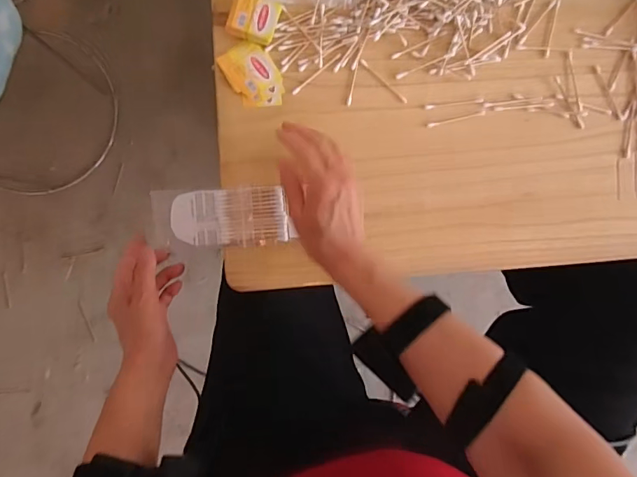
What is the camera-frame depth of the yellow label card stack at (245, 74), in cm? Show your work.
Opposite edges: (240, 42), (278, 105)
Real size across the line of sight ≈ 8.1 cm
Size in the image = √((278 - 240)² + (105 - 42)²) = 74 px
Focal length ≈ 450 px
Distance from the camera = focal length × real size / size in the image = 450 × 8.1 / 74 = 49.3 cm
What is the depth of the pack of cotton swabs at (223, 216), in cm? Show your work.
Opposite edges: (155, 220), (288, 214)
Real size across the line of sight ≈ 14.1 cm
Size in the image = √((288 - 155)² + (220 - 214)²) = 133 px
Distance from the camera = focal length × real size / size in the image = 450 × 14.1 / 133 = 47.7 cm
